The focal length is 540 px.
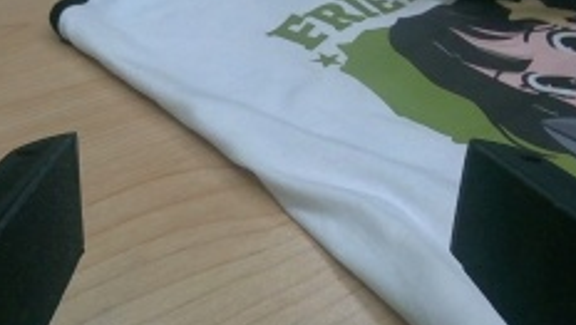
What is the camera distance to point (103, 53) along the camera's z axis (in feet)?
0.76

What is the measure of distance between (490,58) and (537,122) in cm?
4.8

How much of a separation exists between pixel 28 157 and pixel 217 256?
86 millimetres

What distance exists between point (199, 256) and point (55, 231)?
0.08 meters

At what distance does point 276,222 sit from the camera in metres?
0.17

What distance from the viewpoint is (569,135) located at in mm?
212

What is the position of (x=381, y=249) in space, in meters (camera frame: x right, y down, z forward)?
(0.026, 0.025, 0.161)

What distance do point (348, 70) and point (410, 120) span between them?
1.51 inches

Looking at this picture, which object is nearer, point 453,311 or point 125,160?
point 453,311

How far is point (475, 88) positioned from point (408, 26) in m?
0.06

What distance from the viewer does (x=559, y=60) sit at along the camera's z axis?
25.4cm

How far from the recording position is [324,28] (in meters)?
0.26

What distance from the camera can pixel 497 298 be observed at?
94 mm

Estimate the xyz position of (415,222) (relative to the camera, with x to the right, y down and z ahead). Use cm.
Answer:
(3.8, 1.8, 17.1)

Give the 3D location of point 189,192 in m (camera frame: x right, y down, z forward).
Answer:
(-0.034, 0.010, 0.182)

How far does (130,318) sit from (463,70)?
17.4 cm

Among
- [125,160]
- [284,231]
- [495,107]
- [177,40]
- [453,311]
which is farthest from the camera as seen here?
[177,40]

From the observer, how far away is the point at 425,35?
0.872 feet

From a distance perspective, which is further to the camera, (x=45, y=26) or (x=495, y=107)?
(x=45, y=26)

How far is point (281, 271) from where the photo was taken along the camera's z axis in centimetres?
16.0

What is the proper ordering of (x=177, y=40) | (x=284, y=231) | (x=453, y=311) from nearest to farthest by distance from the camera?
(x=453, y=311) < (x=284, y=231) < (x=177, y=40)

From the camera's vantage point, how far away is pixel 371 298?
0.15m

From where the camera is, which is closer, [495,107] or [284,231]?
[284,231]
